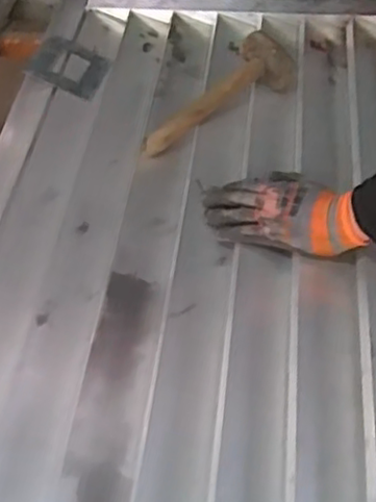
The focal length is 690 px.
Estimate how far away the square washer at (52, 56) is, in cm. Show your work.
Opposite edges: (36, 48), (101, 83)
Physical size ≈ 11.8 cm
Size in the image = √((101 - 36)² + (83 - 48)²) = 74 px
Depth = focal length × physical size / size in the image = 690 × 11.8 / 74 = 110.0 cm
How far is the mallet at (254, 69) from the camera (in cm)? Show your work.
Opposite edges: (267, 34), (147, 157)
Physical size ≈ 24.5 cm
Size in the image = √((267 - 147)² + (157 - 34)²) = 172 px
Depth = focal length × physical size / size in the image = 690 × 24.5 / 172 = 98.3 cm
